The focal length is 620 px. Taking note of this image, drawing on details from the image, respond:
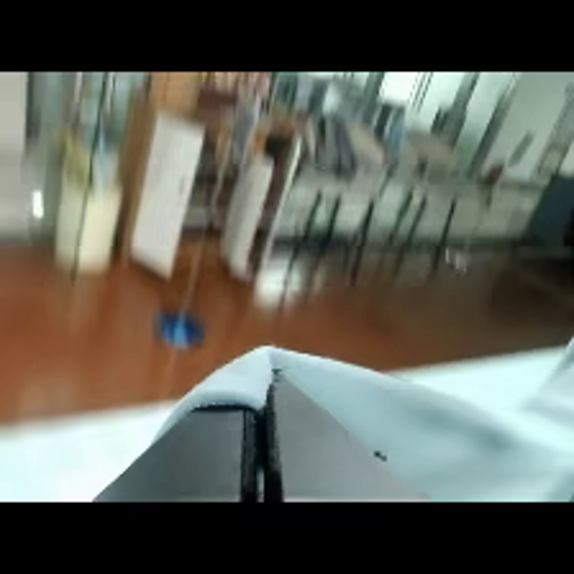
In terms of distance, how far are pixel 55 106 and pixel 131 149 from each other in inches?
17.92

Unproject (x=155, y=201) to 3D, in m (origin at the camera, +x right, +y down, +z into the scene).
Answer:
(-0.645, -0.552, 3.544)

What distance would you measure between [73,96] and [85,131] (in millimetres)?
193

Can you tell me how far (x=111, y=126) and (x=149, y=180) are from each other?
35.4 centimetres

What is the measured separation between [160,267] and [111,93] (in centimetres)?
101.8

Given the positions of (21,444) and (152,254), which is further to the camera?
(152,254)

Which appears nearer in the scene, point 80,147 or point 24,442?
point 24,442

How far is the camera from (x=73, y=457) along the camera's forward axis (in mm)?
920

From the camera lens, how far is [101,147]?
3.386 metres

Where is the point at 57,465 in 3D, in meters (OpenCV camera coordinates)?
(-0.306, 0.246, 0.899)

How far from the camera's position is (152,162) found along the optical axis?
3464 mm

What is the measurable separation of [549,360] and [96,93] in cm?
262.7

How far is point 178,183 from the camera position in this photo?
347.5cm

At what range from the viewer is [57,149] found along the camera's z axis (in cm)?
335.8

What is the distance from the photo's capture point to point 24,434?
935 mm

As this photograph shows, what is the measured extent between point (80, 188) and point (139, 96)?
60.1 centimetres

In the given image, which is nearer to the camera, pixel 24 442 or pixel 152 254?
pixel 24 442

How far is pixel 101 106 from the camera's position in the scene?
3.319 m

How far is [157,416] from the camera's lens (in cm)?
105.8

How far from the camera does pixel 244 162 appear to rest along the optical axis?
3.729 m

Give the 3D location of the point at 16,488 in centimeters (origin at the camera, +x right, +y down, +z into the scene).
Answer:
(-34.3, 26.2, 84.2)
